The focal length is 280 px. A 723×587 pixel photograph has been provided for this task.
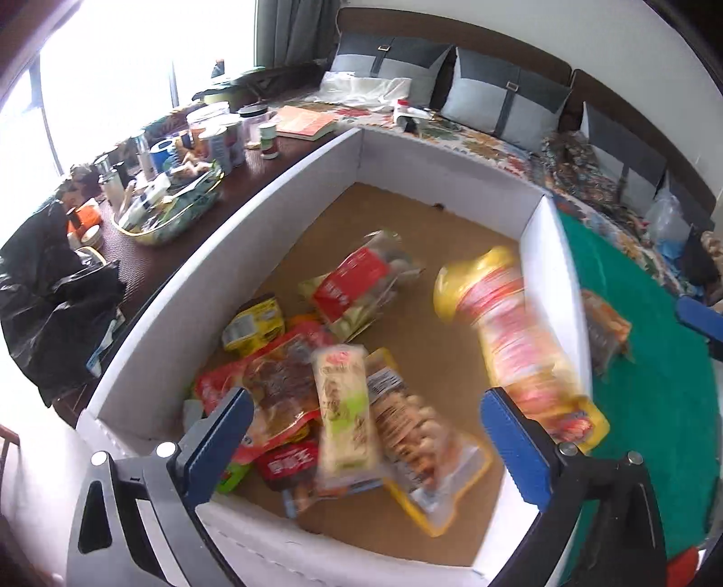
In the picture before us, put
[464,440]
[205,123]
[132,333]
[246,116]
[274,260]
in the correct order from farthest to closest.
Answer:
[246,116] > [205,123] > [274,260] > [464,440] > [132,333]

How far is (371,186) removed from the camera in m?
0.43

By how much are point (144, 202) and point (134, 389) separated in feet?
1.39

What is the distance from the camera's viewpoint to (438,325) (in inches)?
11.35

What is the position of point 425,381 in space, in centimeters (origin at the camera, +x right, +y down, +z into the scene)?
(5.7, 6.7, 24.7)

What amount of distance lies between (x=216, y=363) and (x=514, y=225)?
449mm

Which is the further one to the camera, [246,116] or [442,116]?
[442,116]

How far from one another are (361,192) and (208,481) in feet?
1.41

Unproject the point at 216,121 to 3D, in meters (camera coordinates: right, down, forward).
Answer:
(-0.367, -0.466, 0.498)

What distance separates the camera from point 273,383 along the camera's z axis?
0.19 metres

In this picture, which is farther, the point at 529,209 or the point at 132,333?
the point at 529,209

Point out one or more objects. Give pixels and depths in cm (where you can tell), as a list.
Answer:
- dark table (149,253): 39.4 cm
- pale green rice-cake packet (345,407): 17.7 cm
- white box (451,167): 35.8 cm
- black bag (49,289)

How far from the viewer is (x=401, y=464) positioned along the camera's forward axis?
180 mm

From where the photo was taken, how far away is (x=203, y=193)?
43.2 centimetres

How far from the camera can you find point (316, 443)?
18.7cm

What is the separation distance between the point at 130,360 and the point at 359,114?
1.10 m

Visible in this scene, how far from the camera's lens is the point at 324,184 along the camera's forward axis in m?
0.34

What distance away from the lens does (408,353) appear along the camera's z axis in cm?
26.3
